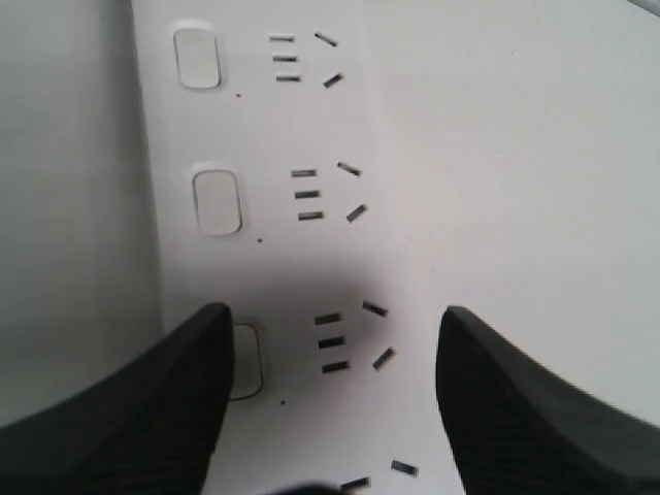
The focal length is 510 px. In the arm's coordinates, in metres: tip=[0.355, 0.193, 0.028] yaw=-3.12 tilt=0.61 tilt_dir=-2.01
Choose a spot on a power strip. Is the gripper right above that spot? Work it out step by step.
Power strip: at (255, 87)
Where the gripper would land: (312, 360)
Offset right in the picture ≈ -0.017 m
Offset up in the picture ≈ 0.079 m
Picture right, in the arm's axes = (cos(yaw), sin(yaw)) = (cos(-3.12), sin(-3.12)) = (-1.000, -0.022)
Picture up, in the arm's axes = (-sin(yaw), cos(yaw)) = (0.022, -1.000)
Move = offset right · picture right + offset up · picture up = -0.017 · (-1.000, -0.022) + 0.079 · (0.022, -1.000) = (0.019, -0.079) m
Goal = tip + move = (0.355, 0.193) + (0.019, -0.079) = (0.374, 0.114) m
Distance to move = √(0.019² + (-0.079)²) = 0.081 m
Lined up (within 0.02 m)? 0.081 ≥ 0.02, so no
